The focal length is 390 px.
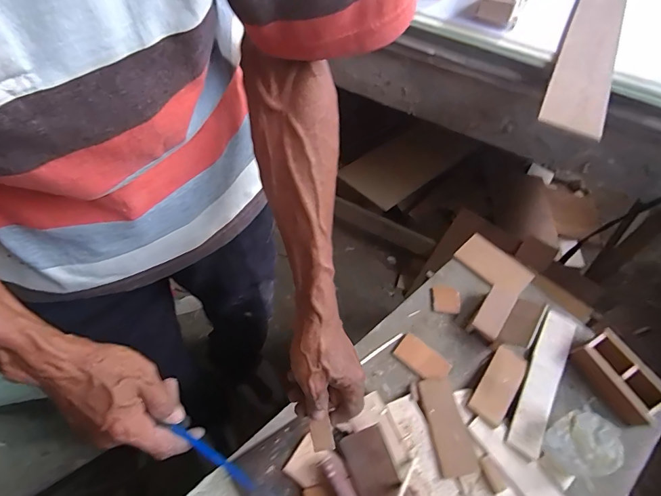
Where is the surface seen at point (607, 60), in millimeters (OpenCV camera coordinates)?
(449, -303, 637)

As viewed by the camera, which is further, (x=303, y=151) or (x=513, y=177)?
(x=513, y=177)

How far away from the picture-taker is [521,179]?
1464mm

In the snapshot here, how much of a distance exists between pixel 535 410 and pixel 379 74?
2.184 ft

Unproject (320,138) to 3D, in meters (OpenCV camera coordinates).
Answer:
(-0.008, -0.092, 0.329)

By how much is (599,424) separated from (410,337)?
0.788 ft

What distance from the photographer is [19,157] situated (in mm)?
206

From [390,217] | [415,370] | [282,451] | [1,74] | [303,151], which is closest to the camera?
[1,74]

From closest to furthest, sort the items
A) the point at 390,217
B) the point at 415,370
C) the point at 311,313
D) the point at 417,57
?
the point at 311,313, the point at 415,370, the point at 417,57, the point at 390,217

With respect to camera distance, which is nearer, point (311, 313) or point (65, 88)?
point (65, 88)

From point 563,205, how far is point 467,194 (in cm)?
36.2

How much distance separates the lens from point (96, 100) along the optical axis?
0.655 ft

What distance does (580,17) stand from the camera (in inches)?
27.43

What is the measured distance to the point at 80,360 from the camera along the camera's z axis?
31.6 cm

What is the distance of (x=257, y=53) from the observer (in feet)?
0.99

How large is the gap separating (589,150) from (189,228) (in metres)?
0.69

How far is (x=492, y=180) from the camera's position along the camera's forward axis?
1.43m

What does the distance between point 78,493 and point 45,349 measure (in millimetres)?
759

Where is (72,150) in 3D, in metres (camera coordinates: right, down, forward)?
(-0.149, -0.056, 0.223)

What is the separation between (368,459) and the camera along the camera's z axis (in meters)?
0.44

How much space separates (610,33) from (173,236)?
0.79m

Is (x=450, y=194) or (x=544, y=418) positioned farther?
(x=450, y=194)

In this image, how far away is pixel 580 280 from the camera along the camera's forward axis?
98.6 centimetres
